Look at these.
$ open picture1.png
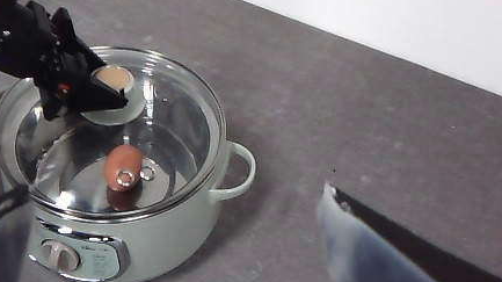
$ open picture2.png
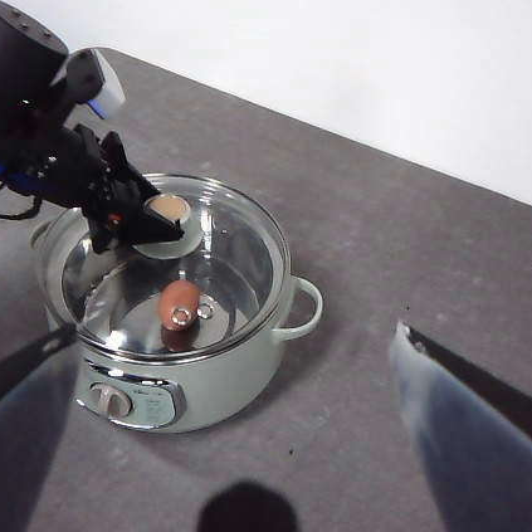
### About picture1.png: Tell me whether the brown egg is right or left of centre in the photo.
left

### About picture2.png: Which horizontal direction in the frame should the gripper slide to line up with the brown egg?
left

